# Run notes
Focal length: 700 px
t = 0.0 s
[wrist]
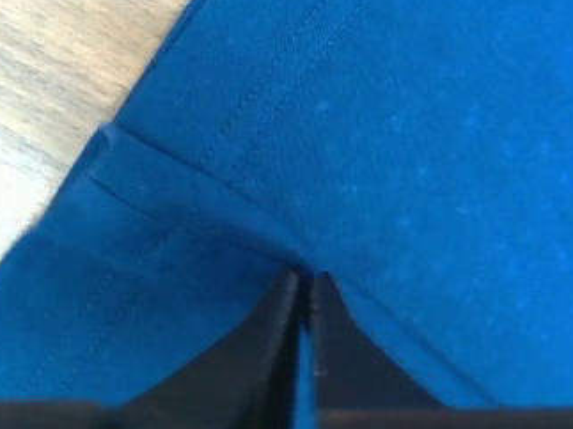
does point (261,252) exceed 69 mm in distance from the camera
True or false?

True.

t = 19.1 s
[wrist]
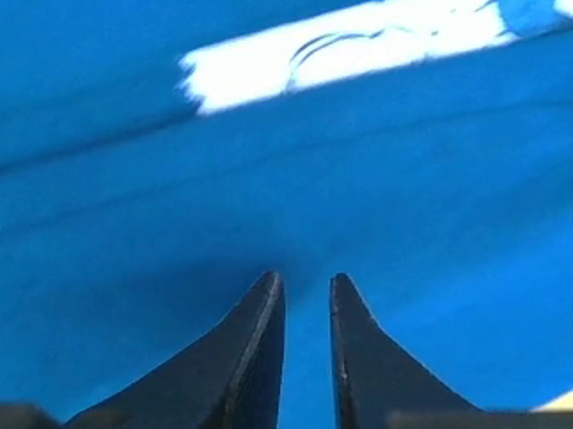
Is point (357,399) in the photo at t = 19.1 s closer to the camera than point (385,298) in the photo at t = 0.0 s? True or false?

True.

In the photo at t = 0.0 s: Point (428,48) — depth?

Approx. 150 mm.

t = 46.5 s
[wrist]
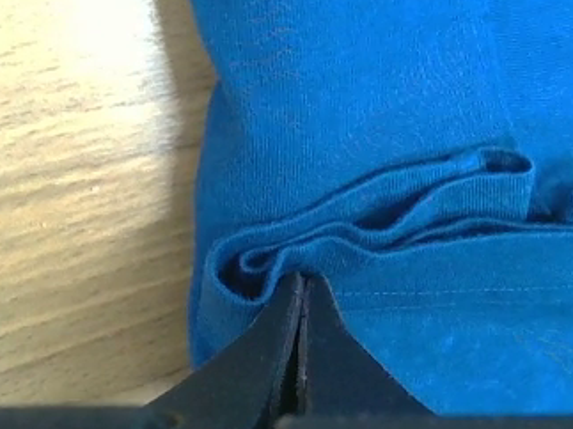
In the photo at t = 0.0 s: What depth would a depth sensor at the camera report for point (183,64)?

Approx. 145 mm.

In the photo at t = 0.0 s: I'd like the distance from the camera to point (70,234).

Approx. 151 mm.

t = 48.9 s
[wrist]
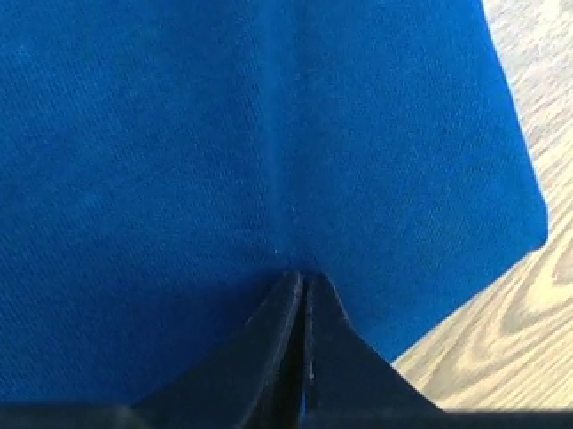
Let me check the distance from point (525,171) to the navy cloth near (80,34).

Approx. 109 mm.

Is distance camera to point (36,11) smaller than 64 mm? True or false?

False.

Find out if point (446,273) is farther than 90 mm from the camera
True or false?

True.

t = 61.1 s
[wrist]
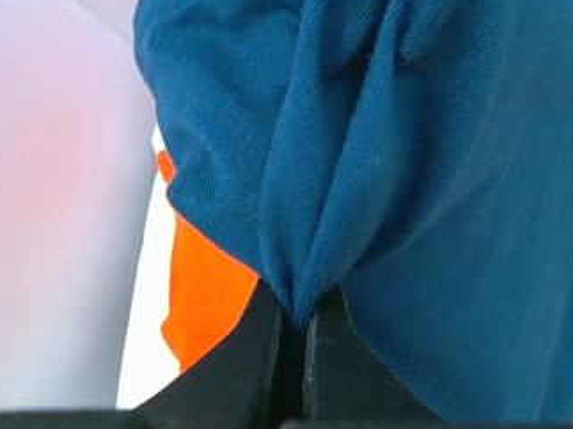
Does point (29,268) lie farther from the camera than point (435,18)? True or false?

True.

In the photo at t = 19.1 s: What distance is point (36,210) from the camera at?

Approx. 148 mm.

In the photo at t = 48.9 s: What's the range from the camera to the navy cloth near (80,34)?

Approx. 123 mm.

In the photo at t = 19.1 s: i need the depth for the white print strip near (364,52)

Approx. 158 mm.

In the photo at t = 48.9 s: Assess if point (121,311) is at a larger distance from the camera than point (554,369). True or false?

False.

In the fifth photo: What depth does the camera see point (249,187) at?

Approx. 125 mm.

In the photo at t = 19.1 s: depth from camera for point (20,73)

Approx. 139 mm.

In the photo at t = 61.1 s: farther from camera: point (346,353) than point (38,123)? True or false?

False.

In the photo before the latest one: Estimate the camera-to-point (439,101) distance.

Approx. 156 mm.

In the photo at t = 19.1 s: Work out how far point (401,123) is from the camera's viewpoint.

Approx. 162 mm.

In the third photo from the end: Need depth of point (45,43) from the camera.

Approx. 130 mm.

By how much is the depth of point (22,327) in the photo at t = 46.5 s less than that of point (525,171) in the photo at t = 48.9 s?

30 mm.

